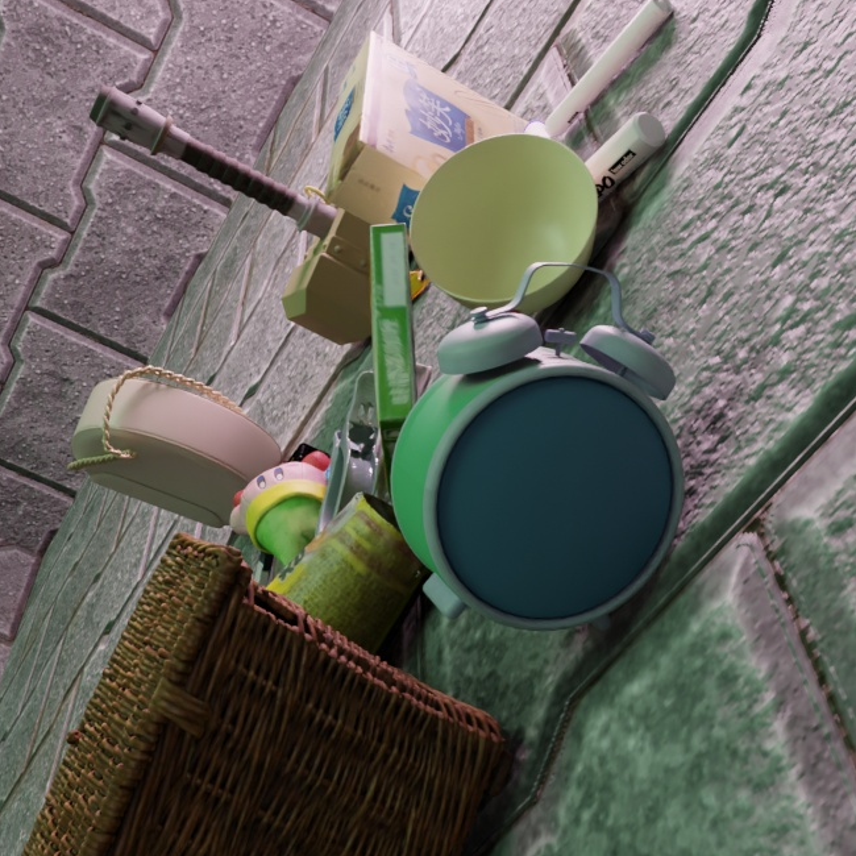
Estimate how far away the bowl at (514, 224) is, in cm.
77.6
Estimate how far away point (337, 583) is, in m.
0.729
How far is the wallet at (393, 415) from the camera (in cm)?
92.8
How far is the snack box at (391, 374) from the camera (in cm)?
80.6
